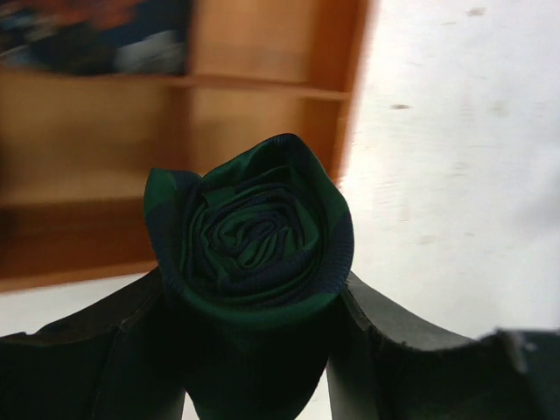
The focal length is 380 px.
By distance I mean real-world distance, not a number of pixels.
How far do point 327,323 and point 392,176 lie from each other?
0.229 metres

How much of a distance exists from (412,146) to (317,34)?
131 millimetres

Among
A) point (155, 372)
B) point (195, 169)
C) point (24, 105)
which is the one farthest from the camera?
point (195, 169)

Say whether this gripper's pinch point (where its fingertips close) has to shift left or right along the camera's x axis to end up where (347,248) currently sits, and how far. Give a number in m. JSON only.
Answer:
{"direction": "right", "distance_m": 0.026}

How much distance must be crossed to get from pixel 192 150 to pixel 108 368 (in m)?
0.166

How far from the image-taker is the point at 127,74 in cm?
11.6

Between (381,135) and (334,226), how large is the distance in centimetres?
20.0

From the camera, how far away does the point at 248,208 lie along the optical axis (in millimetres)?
109

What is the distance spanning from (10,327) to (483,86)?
38.1cm

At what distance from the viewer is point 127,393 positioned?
0.070m

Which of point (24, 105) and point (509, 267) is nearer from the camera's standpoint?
point (24, 105)

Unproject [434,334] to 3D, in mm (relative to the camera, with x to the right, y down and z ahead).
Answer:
(28, 23, 70)

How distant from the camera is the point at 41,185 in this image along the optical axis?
183 millimetres

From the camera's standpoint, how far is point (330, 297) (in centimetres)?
9.4

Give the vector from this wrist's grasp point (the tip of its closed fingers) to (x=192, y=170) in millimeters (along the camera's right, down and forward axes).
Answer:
(-43, -42, 69)

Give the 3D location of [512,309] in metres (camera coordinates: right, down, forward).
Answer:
(0.319, 0.137, 0.520)

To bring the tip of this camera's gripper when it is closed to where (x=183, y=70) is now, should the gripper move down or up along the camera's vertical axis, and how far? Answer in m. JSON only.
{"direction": "up", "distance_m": 0.071}

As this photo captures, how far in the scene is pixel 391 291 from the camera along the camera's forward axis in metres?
0.366

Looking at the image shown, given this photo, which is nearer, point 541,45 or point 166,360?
point 166,360

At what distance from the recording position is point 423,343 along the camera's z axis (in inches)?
2.44

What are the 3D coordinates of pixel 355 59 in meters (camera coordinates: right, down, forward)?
(0.039, -0.077, 0.196)

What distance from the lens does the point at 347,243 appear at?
0.102 meters

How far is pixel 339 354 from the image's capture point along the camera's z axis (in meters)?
0.092

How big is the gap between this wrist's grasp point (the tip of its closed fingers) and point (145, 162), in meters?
0.096

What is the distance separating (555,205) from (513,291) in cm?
12.3

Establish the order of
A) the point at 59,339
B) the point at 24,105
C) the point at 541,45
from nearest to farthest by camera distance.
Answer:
the point at 59,339 < the point at 24,105 < the point at 541,45

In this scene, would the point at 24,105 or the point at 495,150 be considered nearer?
the point at 24,105
